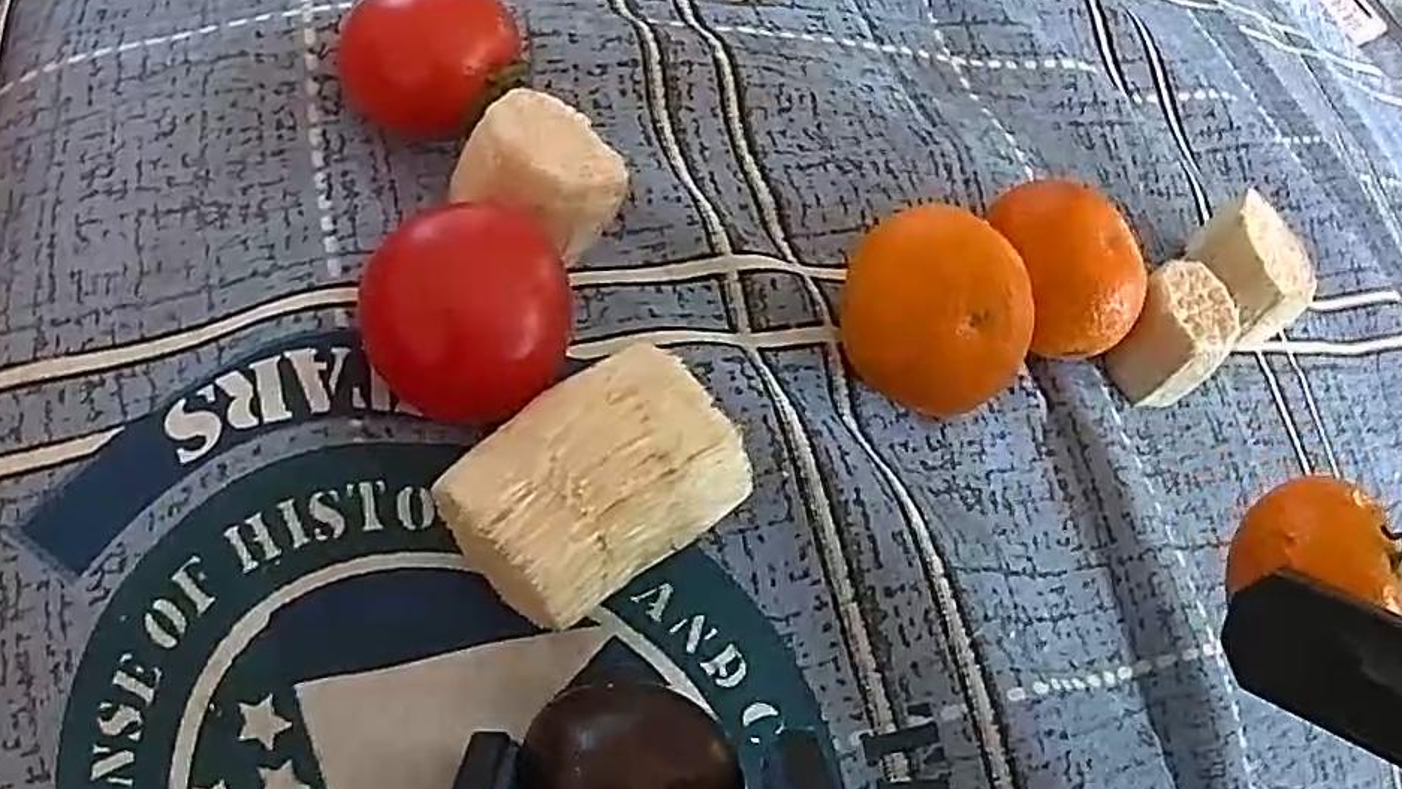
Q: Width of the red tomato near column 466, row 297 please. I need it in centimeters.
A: ~3.1 cm.
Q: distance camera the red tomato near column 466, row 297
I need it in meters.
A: ~0.123 m.
